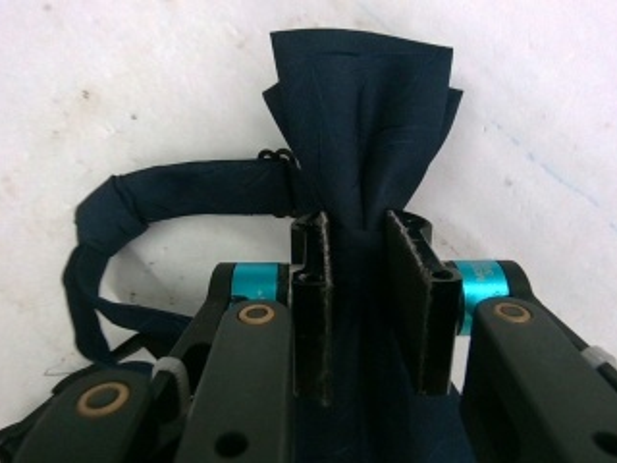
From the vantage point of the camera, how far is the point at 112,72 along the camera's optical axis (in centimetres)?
14.8

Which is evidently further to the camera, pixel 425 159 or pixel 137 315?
pixel 137 315

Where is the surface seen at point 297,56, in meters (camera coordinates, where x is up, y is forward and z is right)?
(0.041, 0.098, -0.002)

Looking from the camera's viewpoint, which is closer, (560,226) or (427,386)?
(427,386)

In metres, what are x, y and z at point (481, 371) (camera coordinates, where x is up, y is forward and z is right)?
(-0.023, 0.069, 0.028)

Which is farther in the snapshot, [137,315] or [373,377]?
[137,315]

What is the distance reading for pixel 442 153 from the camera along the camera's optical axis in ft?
0.439

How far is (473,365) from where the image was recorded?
7.2 cm

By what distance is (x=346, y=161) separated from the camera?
4.03 inches

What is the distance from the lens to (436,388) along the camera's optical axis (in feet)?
0.269

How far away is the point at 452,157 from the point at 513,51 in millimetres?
39

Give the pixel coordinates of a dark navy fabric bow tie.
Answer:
[365,124]

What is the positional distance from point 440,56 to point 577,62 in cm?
6.2

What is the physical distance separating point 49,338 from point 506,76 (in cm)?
17.8

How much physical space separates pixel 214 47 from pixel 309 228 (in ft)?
0.283

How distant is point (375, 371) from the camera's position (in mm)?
99

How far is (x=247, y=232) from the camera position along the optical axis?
0.445 feet

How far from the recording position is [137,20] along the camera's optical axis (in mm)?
148
